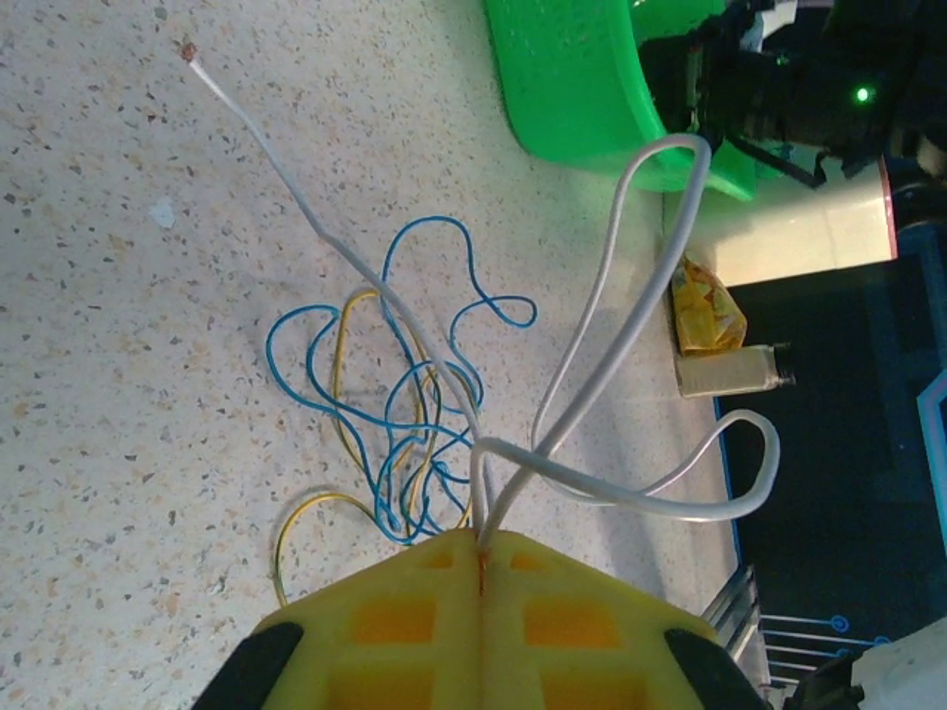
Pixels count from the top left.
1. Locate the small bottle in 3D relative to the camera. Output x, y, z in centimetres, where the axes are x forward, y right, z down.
(54.1, 26.9, 1.4)
